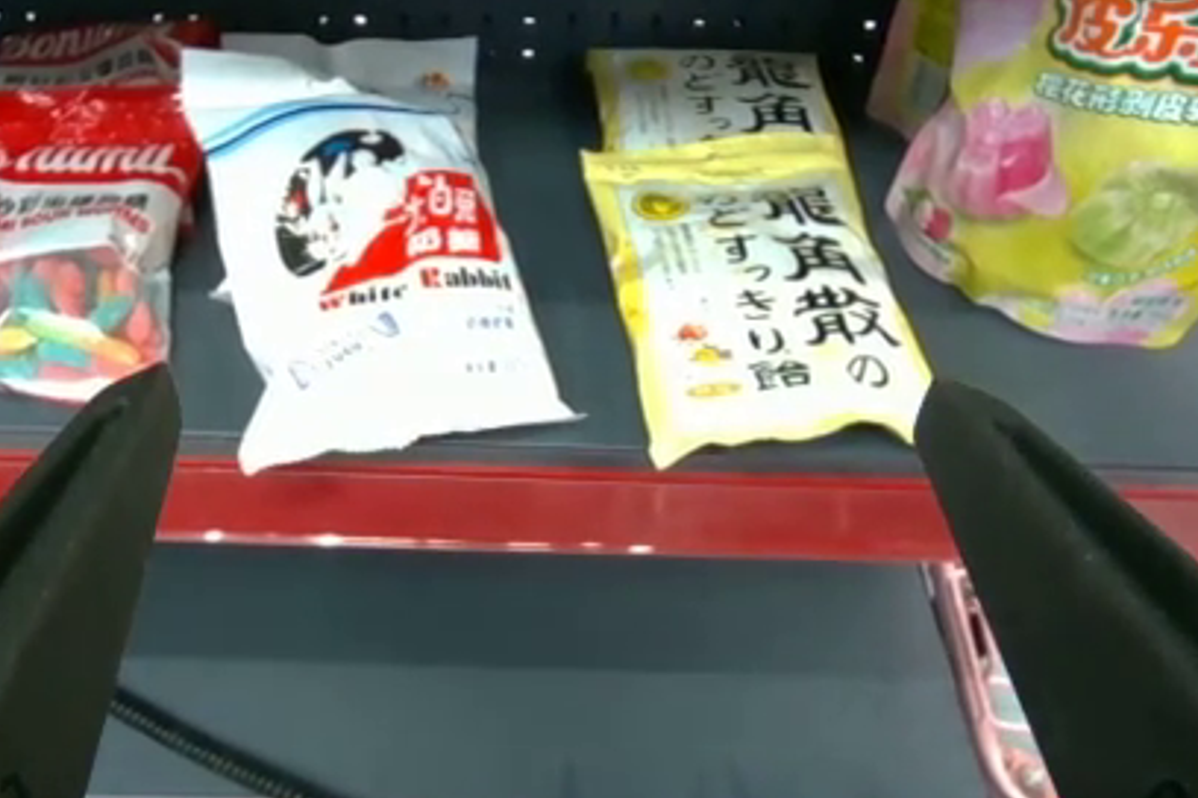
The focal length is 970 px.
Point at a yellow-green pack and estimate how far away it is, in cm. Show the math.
Position in the image: (761, 315)
Endpoints: (621, 310), (884, 281)
Size in the image = sqrt((884 - 621)^2 + (310 - 281)^2) = 265 px
Physical size ≈ 10.1 cm
Depth = focal length * physical size / size in the image = 970 * 10.1 / 265 = 37.0 cm
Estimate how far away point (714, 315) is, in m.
0.36
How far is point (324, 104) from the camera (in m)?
0.36
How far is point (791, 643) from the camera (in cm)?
62.5
